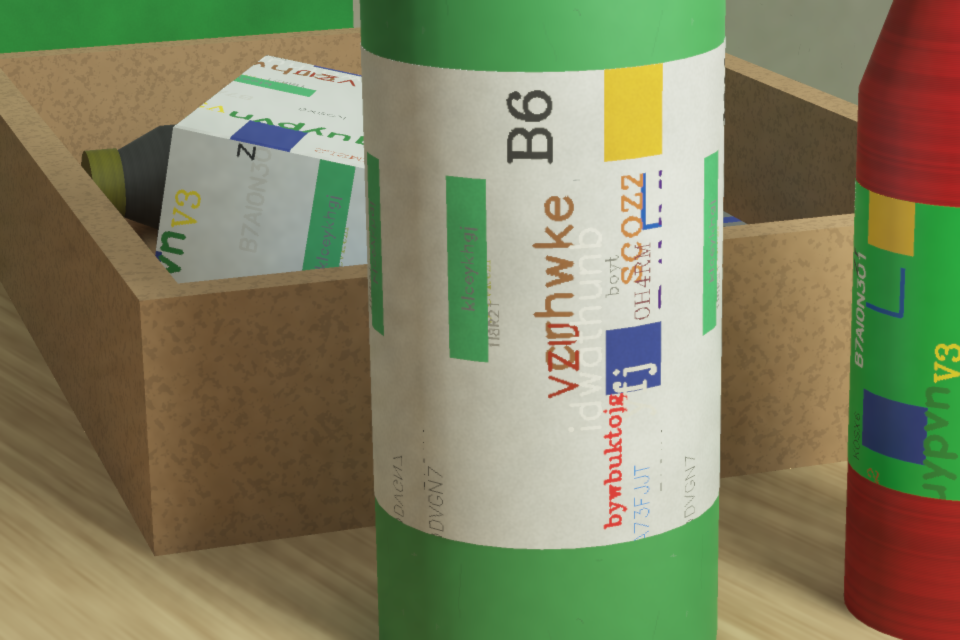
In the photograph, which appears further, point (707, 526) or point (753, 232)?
point (753, 232)

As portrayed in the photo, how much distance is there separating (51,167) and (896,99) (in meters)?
0.339

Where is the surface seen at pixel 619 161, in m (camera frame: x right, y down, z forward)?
(0.032, -0.036, 0.552)

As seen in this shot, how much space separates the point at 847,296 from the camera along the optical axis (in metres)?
0.732

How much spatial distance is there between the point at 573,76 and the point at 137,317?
177 millimetres

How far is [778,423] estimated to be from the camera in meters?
0.736

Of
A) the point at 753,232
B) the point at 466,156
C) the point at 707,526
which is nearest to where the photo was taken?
the point at 466,156

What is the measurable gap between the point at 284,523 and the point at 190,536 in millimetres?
27

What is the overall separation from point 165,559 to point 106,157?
35.0cm

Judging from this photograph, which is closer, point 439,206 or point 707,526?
point 439,206

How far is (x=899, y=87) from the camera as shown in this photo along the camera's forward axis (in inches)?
23.02

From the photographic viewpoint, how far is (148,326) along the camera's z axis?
2.175ft

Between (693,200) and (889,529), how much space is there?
0.353 ft

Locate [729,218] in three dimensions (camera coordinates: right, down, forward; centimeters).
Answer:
(8.9, -3.6, 86.2)

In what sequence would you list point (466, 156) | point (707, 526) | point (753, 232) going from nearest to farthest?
point (466, 156), point (707, 526), point (753, 232)

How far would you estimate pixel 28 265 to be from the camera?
875 millimetres

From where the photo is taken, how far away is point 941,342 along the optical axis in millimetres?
592

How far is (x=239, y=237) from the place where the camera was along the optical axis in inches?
32.10

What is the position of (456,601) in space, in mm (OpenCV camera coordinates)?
(-6, 68, 587)

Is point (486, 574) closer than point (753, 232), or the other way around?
point (486, 574)

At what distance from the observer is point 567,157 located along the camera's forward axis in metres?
0.549

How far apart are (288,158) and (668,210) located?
266mm

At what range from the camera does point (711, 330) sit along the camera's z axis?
58.7 centimetres
